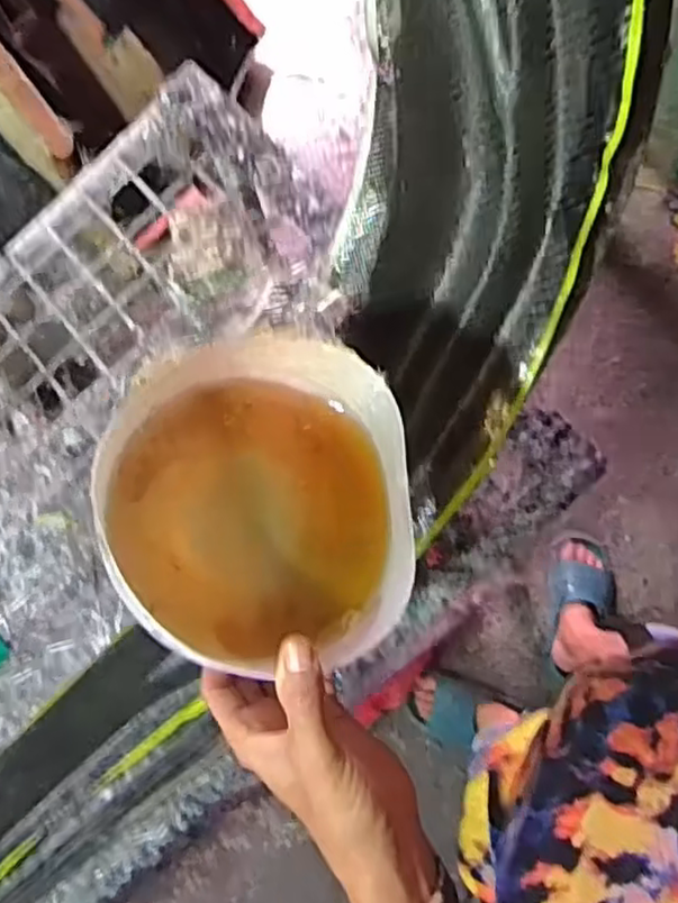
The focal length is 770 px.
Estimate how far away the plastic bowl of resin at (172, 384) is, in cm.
42.8
